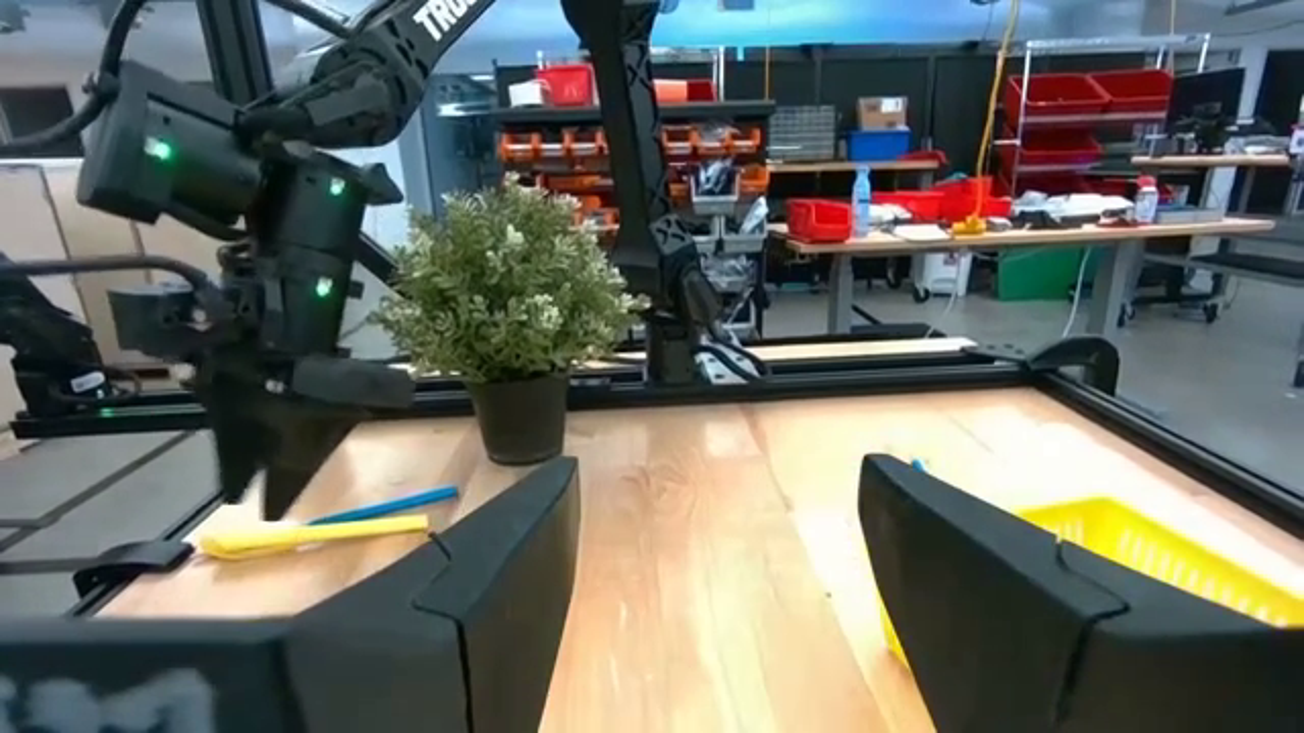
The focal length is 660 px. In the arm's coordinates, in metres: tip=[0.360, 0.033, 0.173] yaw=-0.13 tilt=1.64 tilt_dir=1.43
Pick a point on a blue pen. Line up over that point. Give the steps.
Blue pen: at (437, 495)
Going straight down, the gripper lands: below the picture
Gap right in the picture ≈ -0.181 m
Gap up in the picture ≈ 0.341 m
Picture right, in the arm's axes = (cos(yaw), sin(yaw)) = (cos(-0.13), sin(-0.13)) = (0.992, -0.130)
Picture up, in the arm's axes = (-sin(yaw), cos(yaw)) = (0.130, 0.992)
Move = gap right * picture right + gap up * picture up = -0.181 * (0.992, -0.130) + 0.341 * (0.130, 0.992) = (-0.135, 0.362) m
Goal = tip + move = (0.360, 0.033) + (-0.135, 0.362) = (0.225, 0.395) m
Distance to move = sqrt((-0.135)^2 + 0.362^2) = 0.386 m
Lined up already (within 0.02 m)? 0.386 >= 0.02, so no
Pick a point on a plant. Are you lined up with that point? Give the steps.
Plant: at (514, 306)
Going straight down, the gripper lands: below the picture
Gap right in the picture ≈ -0.109 m
Gap up in the picture ≈ 0.348 m
Picture right, in the arm's axes = (cos(yaw), sin(yaw)) = (cos(-0.13), sin(-0.13)) = (0.992, -0.130)
Picture up, in the arm's axes = (-sin(yaw), cos(yaw)) = (0.130, 0.992)
Move = gap right * picture right + gap up * picture up = -0.109 * (0.992, -0.130) + 0.348 * (0.130, 0.992) = (-0.063, 0.359) m
Goal = tip + move = (0.360, 0.033) + (-0.063, 0.359) = (0.297, 0.392) m
Distance to move = sqrt((-0.063)^2 + 0.359^2) = 0.364 m
Lined up (within 0.02 m)? 0.364 >= 0.02, so no
